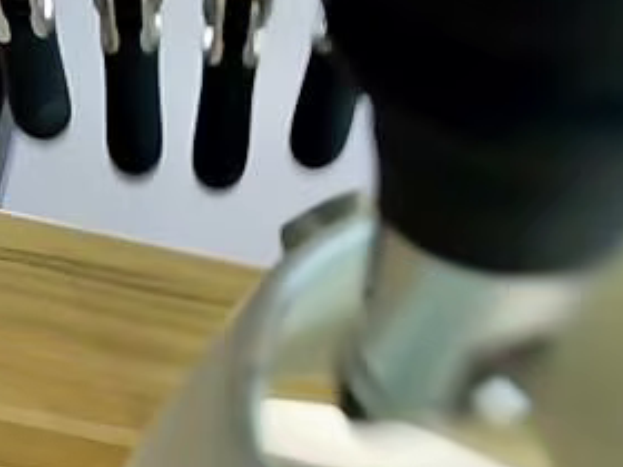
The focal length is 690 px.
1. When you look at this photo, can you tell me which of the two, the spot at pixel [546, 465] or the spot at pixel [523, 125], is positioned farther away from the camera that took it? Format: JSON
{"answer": "spot at pixel [546, 465]"}
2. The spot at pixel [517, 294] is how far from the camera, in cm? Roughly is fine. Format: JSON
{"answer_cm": 7}
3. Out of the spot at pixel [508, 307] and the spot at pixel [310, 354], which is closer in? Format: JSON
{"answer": "spot at pixel [508, 307]"}
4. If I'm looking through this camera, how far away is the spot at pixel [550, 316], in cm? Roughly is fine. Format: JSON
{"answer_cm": 8}
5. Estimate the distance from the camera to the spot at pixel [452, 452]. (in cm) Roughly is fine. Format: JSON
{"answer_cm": 11}
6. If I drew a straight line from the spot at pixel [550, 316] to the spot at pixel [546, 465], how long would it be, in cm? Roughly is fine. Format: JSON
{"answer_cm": 4}
